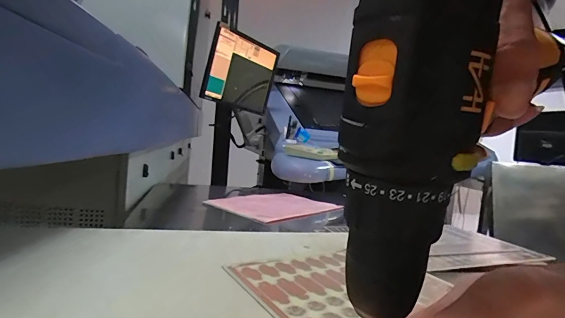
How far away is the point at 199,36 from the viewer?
192.1 cm

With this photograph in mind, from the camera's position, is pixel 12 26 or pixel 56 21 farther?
pixel 56 21

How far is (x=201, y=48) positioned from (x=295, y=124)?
0.928m

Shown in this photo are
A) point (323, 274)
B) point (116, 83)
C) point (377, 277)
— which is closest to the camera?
point (377, 277)

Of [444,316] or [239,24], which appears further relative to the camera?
[239,24]

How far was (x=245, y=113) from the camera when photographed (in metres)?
1.563

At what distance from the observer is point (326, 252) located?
335 mm

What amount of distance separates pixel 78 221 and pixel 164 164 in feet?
2.205

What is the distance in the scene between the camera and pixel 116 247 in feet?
0.993

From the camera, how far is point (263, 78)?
1.601 meters

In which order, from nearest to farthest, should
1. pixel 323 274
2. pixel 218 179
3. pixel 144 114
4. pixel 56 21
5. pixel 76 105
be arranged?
pixel 323 274 → pixel 56 21 → pixel 76 105 → pixel 144 114 → pixel 218 179

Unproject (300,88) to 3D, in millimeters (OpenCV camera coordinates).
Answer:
(109, -434, 2139)

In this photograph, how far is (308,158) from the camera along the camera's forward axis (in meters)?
1.178

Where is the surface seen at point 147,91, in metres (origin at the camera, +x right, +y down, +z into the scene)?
(-0.402, -0.201, 1.031)

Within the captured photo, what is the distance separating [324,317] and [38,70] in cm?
59.9

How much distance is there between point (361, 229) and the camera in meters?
0.153

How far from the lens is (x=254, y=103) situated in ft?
5.147

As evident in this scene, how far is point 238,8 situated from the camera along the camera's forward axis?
7.521 ft

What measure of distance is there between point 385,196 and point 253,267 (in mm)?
172

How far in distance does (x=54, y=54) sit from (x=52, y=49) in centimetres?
2.1

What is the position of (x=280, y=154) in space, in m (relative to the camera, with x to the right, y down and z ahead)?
(-0.008, -0.018, 1.264)

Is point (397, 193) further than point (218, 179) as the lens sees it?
No

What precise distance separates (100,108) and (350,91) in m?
0.833
